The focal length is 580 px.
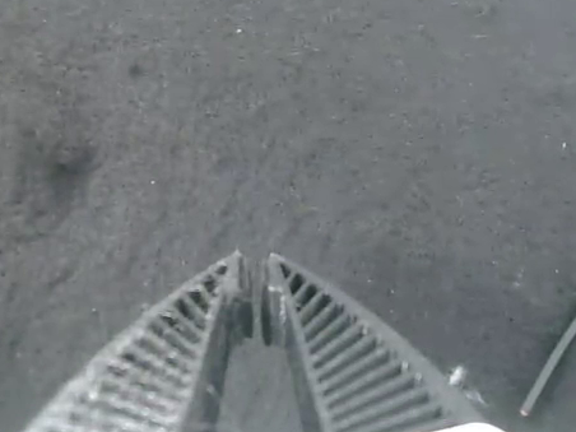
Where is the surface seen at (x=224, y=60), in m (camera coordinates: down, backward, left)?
(-0.057, -0.213, 0.023)

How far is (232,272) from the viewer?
123 mm

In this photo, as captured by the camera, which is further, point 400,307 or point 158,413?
point 400,307

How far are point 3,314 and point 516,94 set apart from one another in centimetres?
18.3

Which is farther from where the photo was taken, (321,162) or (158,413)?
(321,162)

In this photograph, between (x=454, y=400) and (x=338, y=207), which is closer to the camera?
(x=454, y=400)

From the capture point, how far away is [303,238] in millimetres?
184

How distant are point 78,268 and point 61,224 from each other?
0.054ft

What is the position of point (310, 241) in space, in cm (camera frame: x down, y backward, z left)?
(0.8, -18.4, -0.7)

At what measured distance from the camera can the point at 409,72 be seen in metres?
0.208

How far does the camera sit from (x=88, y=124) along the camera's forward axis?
0.204m

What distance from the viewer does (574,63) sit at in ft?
0.678

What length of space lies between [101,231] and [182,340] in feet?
0.321

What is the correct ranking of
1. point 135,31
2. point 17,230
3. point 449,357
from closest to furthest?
1. point 449,357
2. point 17,230
3. point 135,31

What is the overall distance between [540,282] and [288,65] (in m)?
0.113

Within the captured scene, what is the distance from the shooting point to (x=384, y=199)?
0.619ft

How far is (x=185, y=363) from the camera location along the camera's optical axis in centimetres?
9.7

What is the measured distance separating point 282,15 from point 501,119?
90 millimetres

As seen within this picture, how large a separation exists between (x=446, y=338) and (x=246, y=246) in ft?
0.219

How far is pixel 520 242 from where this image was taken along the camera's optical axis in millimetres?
181

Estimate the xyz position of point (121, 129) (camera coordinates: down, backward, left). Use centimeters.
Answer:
(-3.0, -20.3, 5.8)

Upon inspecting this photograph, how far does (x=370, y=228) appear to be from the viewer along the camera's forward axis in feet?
0.606

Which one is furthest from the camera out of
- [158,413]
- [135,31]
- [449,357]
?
[135,31]
